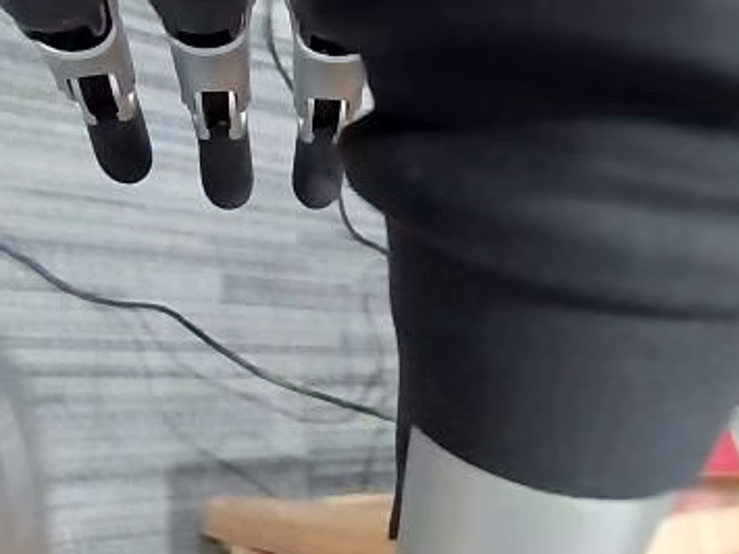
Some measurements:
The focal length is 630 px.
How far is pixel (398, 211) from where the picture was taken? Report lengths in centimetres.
6.0cm
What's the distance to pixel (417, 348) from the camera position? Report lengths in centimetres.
6.9cm
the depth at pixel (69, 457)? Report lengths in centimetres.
52.0cm
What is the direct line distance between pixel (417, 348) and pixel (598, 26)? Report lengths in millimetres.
36mm
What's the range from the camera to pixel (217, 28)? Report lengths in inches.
4.6in
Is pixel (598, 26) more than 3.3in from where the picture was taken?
no
